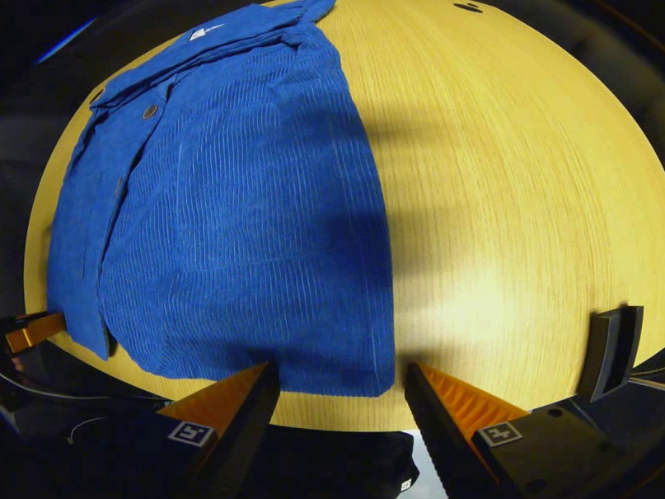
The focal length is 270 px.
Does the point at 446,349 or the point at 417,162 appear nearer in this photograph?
the point at 446,349

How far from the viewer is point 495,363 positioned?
121 millimetres

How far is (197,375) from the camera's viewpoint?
0.148 m

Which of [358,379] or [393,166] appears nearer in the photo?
[358,379]

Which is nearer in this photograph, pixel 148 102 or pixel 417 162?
pixel 417 162

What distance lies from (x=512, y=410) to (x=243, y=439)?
0.360 feet

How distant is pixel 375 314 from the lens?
0.441 ft

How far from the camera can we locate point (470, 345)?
12.6 centimetres

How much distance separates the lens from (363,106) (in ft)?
0.542

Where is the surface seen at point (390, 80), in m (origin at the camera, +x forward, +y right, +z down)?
(0.168, 0.046, -0.156)

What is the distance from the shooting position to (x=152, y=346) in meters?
0.154

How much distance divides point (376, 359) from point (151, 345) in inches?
6.57

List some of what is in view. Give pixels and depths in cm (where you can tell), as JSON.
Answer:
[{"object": "garment", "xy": [233, 211], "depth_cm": 15.8}, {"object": "collar tag", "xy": [207, 33]}]

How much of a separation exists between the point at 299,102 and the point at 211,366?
21.9 centimetres

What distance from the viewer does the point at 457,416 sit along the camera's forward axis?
7.7 centimetres

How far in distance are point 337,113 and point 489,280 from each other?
0.508ft

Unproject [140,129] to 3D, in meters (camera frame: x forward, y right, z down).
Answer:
(0.206, -0.213, -0.158)

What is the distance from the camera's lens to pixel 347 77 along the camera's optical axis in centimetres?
17.5
